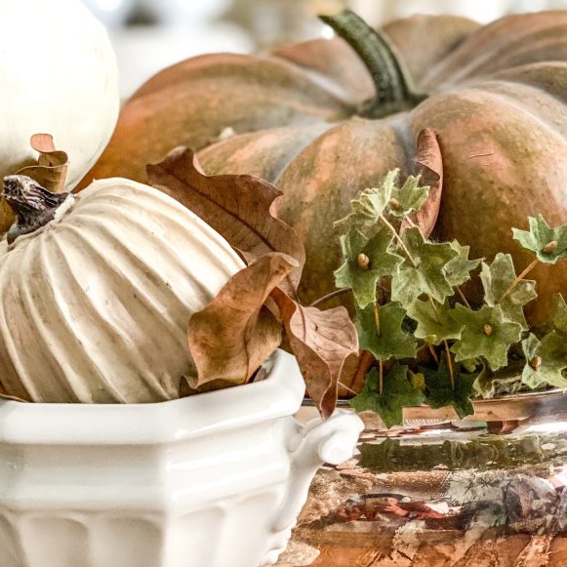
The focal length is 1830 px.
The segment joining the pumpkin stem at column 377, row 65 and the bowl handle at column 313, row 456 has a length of 25.3cm.
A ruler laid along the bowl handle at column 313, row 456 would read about 6.6cm.
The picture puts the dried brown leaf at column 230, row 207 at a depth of 89.4cm.
